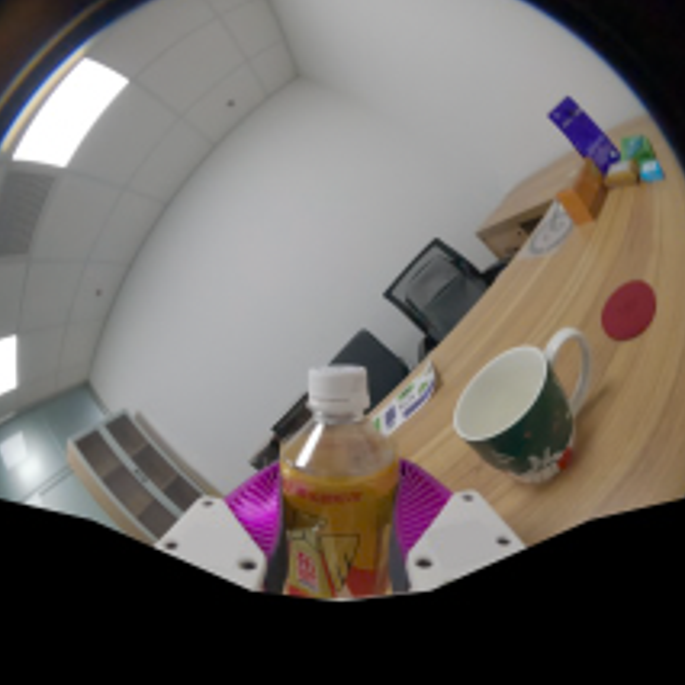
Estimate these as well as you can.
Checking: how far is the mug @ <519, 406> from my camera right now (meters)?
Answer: 0.190
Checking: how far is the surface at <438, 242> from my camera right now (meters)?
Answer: 1.320
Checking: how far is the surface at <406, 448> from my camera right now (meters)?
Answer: 0.404
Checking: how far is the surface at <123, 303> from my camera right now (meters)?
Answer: 1.756
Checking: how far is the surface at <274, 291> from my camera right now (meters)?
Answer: 1.677
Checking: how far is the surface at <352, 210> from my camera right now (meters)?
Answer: 1.575
